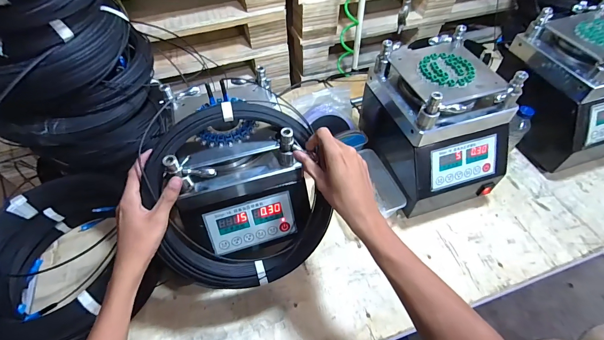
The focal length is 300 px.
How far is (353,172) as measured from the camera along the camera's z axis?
1.340 ft

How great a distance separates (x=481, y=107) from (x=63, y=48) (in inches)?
30.73

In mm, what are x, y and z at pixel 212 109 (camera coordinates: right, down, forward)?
(-132, -88, 440)

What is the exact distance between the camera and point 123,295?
37.5cm

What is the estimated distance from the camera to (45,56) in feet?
1.684

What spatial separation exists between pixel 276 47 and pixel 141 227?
78.0cm

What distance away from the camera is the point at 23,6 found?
1.499 feet

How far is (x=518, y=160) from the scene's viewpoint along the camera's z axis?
0.808 m

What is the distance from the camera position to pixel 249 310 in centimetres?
58.2

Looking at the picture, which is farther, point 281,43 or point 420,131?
point 281,43

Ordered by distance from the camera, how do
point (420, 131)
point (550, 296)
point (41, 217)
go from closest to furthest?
point (420, 131)
point (41, 217)
point (550, 296)

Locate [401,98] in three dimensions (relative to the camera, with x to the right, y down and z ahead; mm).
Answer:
(199, -144, 598)

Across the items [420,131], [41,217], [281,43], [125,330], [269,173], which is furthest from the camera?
[281,43]

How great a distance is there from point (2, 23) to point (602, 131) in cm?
117.5

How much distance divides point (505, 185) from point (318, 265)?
520 mm

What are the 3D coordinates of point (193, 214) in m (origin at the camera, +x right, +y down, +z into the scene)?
(-0.180, 0.073, 0.495)

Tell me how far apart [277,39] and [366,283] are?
2.571ft

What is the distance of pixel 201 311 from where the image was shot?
584 millimetres

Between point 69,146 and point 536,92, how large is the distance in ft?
3.719

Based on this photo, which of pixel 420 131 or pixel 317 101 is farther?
pixel 317 101

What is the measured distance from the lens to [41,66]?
0.508 m

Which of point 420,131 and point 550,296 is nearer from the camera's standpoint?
point 420,131

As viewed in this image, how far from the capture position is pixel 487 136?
60.7cm
